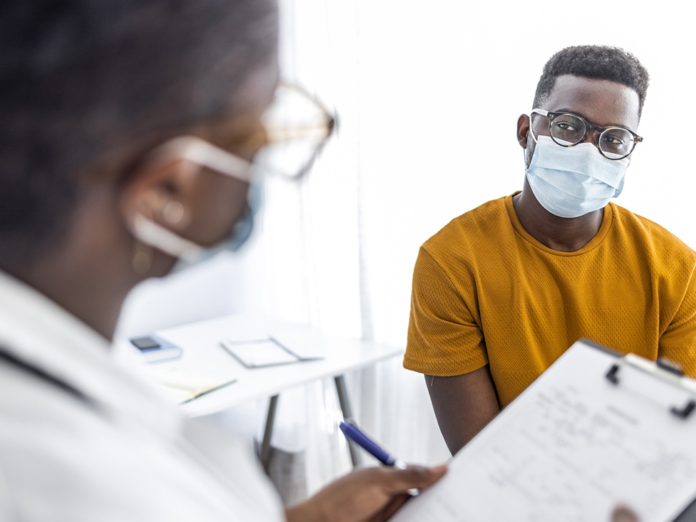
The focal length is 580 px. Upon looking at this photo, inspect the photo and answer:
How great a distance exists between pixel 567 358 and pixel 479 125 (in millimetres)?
1064

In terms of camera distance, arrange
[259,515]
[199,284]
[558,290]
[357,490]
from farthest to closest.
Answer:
[199,284] > [558,290] > [357,490] > [259,515]

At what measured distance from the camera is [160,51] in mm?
397

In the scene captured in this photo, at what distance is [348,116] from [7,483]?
5.73 feet

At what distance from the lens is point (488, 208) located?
1265 millimetres

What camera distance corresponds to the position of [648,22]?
1.36 m

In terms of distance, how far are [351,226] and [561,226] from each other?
3.10ft

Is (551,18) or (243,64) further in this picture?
(551,18)

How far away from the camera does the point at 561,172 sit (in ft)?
3.70

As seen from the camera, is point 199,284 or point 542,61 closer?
point 542,61

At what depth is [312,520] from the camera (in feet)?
2.32

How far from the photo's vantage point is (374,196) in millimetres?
1927

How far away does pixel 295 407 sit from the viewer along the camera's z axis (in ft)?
7.44

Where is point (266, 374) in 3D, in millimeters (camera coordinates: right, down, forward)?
(-223, 312, 1598)

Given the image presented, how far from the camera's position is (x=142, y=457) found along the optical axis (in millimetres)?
370

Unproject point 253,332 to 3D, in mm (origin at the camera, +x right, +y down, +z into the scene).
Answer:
(-319, 241, 1976)

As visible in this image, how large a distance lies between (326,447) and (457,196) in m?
1.11

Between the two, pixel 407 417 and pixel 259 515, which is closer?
pixel 259 515

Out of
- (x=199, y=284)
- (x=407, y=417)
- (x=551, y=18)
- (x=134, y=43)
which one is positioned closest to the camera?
(x=134, y=43)

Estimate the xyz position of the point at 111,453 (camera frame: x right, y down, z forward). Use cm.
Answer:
(-14, 11, 35)

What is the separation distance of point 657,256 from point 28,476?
3.81 feet

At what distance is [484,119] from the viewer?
1.68 meters

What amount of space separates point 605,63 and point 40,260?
1087mm
